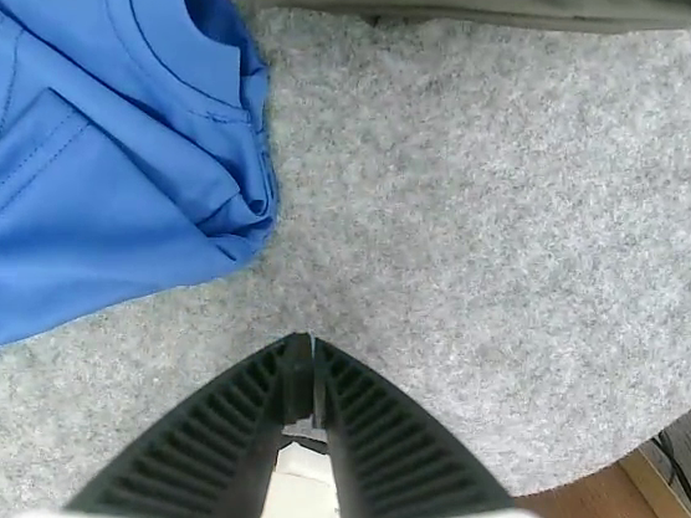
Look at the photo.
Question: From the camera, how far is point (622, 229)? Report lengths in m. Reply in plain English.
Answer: Along the camera's viewing axis, point (622, 229) is 0.220 metres out.

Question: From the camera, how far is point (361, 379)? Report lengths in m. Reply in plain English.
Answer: Along the camera's viewing axis, point (361, 379) is 0.116 metres out.

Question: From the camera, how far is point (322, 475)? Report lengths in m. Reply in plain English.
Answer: Along the camera's viewing axis, point (322, 475) is 0.249 metres out.

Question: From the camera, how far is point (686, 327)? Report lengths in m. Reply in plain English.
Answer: Along the camera's viewing axis, point (686, 327) is 0.232 metres out.

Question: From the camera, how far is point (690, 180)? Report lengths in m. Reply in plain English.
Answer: Along the camera's viewing axis, point (690, 180) is 0.214 metres out.

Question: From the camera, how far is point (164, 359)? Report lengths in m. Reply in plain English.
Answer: Along the camera's viewing axis, point (164, 359) is 0.241 metres out.

